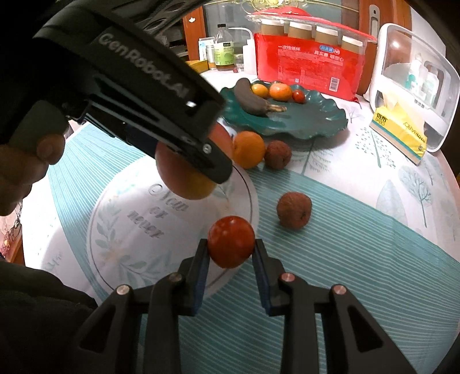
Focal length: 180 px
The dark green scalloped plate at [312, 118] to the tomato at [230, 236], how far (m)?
I get 0.264 m.
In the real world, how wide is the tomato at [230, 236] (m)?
It's about 0.030 m across.
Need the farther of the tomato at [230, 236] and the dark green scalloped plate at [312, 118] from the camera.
The dark green scalloped plate is the more distant one.
